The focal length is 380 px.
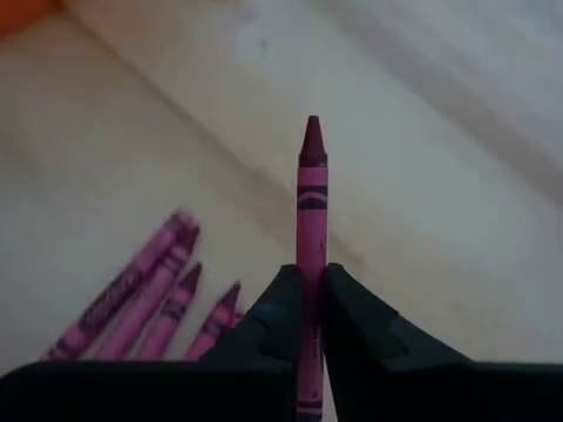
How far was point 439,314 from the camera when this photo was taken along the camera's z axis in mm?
176

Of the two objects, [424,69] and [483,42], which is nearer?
[424,69]

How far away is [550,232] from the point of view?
0.21 meters

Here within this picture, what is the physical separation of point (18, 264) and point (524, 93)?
0.993 ft

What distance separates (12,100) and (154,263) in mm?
104

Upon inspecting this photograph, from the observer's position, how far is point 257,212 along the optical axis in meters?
0.18

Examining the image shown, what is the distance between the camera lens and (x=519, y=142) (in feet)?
0.77

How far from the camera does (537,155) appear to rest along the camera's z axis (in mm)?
232

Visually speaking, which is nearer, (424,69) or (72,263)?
(72,263)

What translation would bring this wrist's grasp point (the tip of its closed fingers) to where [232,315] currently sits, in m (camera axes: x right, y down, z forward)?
(-0.029, 0.024, 0.045)

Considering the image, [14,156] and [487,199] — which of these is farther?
[487,199]

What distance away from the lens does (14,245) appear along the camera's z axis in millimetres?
148

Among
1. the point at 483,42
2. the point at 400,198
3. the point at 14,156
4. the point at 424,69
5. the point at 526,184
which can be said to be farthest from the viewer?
the point at 483,42

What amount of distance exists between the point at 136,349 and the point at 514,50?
30.4 cm

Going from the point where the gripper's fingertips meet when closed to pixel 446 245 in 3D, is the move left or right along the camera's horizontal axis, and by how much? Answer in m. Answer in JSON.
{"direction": "right", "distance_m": 0.074}

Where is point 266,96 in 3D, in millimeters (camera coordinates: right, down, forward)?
(-8, -62, 205)

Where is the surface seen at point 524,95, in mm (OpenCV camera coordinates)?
(162, -77, 253)

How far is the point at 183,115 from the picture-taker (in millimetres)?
189

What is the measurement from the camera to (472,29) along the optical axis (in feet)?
0.88

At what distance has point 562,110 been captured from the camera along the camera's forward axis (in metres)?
0.26

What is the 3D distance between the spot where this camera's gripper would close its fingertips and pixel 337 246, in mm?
71

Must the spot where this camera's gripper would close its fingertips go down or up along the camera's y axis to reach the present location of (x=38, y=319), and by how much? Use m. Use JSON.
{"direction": "down", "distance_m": 0.022}

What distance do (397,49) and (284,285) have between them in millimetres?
209

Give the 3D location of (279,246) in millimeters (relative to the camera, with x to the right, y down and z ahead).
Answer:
(-1, 16, 172)

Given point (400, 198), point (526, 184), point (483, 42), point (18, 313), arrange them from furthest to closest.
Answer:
1. point (483, 42)
2. point (526, 184)
3. point (400, 198)
4. point (18, 313)

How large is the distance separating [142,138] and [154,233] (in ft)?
0.16

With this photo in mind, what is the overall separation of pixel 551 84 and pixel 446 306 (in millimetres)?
192
